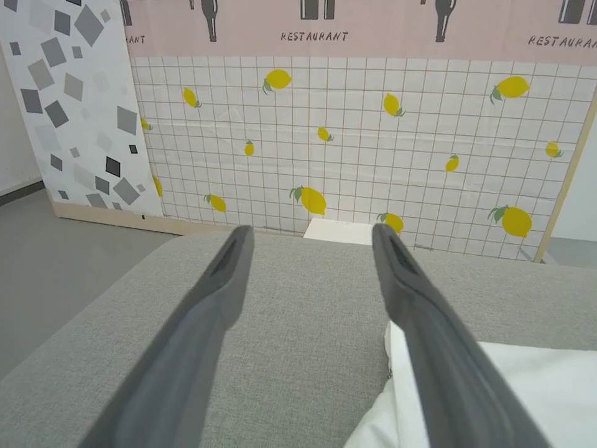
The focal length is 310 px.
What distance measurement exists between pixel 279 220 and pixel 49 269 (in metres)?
0.816

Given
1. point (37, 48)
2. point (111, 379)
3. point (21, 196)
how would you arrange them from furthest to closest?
point (21, 196) → point (37, 48) → point (111, 379)

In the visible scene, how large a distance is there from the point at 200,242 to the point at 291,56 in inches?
23.40

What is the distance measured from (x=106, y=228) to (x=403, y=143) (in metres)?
1.224

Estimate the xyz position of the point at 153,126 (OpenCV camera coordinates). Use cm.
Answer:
(-48.4, -32.5, 100.1)

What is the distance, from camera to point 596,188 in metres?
0.931

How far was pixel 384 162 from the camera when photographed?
0.880 metres

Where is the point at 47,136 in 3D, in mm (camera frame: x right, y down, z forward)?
(-959, -334, 1128)

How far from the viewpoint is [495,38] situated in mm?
685

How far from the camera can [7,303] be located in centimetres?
89.9

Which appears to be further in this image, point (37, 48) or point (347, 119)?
point (37, 48)

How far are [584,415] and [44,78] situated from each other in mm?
1496

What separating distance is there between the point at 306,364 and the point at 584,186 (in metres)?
1.152

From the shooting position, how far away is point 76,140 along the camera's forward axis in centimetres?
110.2

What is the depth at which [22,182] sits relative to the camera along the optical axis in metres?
1.558

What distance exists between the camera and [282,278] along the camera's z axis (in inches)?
15.22

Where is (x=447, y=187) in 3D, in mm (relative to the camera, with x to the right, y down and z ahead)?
(426, -106, 868)

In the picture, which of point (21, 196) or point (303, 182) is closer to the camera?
point (303, 182)

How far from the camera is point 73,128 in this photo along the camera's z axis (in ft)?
3.547

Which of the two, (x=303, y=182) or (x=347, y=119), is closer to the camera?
(x=347, y=119)

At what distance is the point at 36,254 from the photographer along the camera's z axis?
44.36 inches

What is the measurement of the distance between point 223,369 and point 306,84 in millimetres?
767

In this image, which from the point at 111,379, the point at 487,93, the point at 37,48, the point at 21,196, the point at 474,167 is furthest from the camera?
the point at 21,196
